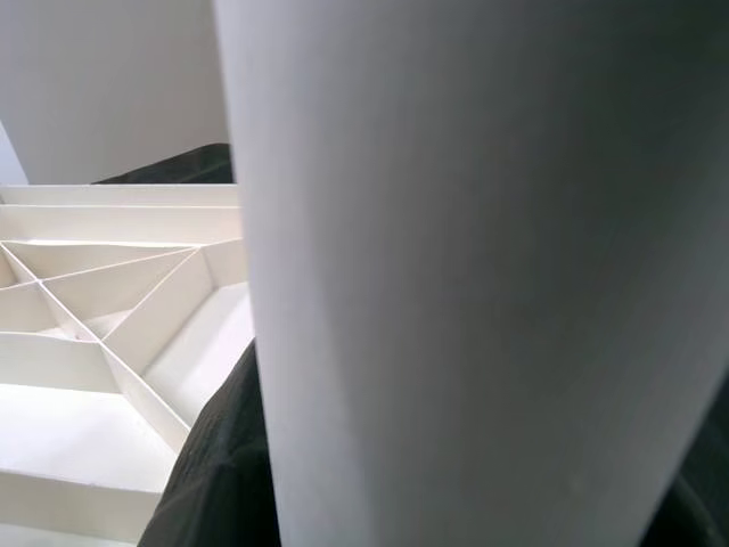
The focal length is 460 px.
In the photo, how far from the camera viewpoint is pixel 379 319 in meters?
0.052

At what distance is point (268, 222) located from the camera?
0.054 m

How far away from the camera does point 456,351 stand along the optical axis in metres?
0.052

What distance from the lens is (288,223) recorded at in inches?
2.07

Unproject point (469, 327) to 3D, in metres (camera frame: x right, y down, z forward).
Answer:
(0.012, 0.007, 0.051)

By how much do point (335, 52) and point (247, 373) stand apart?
0.047m

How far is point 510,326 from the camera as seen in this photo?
0.050 meters

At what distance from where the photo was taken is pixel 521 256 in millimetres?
48

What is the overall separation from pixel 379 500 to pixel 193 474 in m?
0.025

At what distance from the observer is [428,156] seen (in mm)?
45

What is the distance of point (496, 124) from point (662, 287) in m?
0.026

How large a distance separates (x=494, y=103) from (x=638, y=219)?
0.062ft

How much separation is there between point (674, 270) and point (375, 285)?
0.106 ft

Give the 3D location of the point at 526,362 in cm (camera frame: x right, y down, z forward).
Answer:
(1.8, 1.1, 5.2)

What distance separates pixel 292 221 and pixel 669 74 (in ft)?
0.130

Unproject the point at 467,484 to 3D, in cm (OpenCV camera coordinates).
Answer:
(1.3, 2.8, 5.9)

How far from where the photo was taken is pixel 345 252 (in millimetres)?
50

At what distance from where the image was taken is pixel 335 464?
0.199 feet
